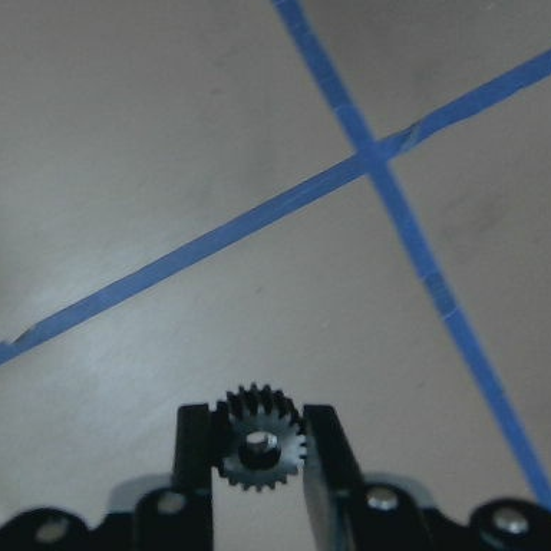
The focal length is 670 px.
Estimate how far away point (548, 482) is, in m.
0.336
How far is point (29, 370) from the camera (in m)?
0.323
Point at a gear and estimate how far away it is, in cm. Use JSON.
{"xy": [263, 451], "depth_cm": 14.4}
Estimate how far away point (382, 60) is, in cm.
28.0
